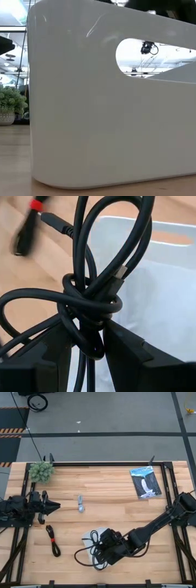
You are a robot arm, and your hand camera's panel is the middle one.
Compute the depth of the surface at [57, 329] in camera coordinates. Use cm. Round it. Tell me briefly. The surface at [57, 329] has a depth from the camera of 9 centimetres.
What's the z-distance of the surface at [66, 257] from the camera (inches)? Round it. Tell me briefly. The distance from the camera to the surface at [66, 257] is 11 inches.
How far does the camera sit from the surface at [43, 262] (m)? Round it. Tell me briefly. The estimated depth of the surface at [43, 262] from the camera is 0.29 metres.
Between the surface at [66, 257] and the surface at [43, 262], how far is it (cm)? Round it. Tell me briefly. The straight-line distance between the surface at [43, 262] and the surface at [66, 257] is 5 centimetres.
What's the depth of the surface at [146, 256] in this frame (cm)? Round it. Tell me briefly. Seen from the camera, the surface at [146, 256] lies at a depth of 23 centimetres.
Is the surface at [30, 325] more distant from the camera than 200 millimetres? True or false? true
